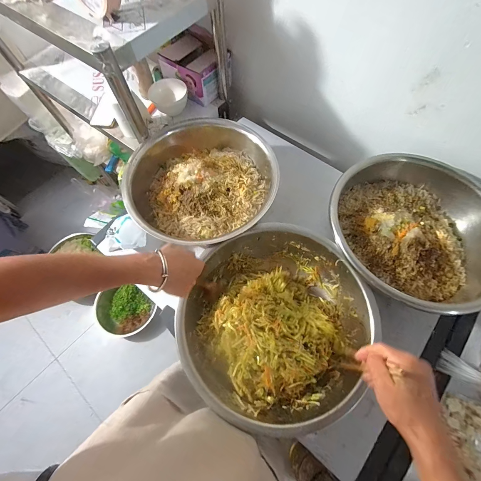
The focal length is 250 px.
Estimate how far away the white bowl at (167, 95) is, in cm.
83.5
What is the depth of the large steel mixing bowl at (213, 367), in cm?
53.8
